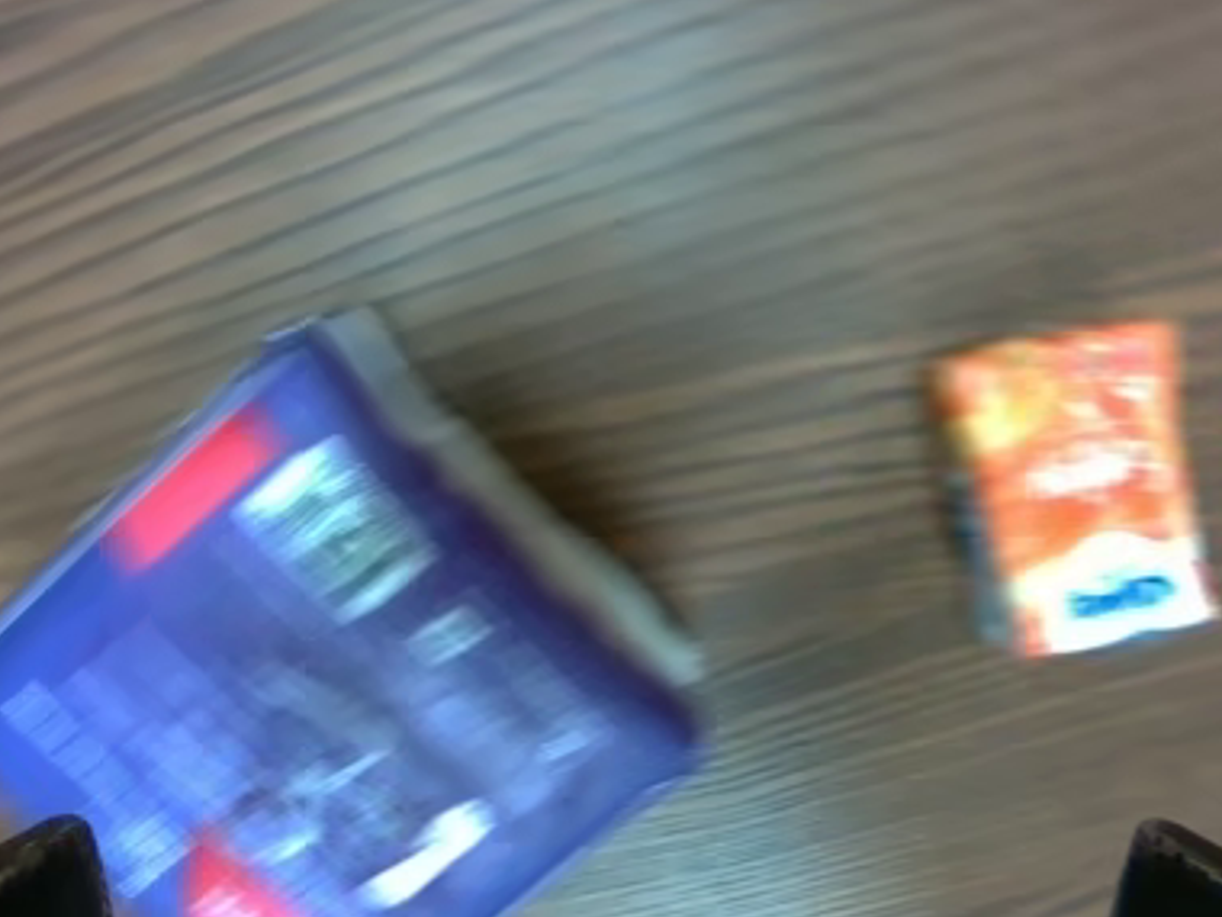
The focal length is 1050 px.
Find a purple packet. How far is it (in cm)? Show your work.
Location: (326, 674)
Endpoints: (122, 493), (522, 894)
Apparent size = sqrt((522 - 122)^2 + (894 - 493)^2) = 566 px
Physical size ≈ 10.7 cm
Distance = focal length * physical size / apparent size = 1050 * 10.7 / 566 = 19.8 cm
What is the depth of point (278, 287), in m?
0.254
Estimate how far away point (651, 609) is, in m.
0.272
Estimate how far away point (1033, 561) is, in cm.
24.1
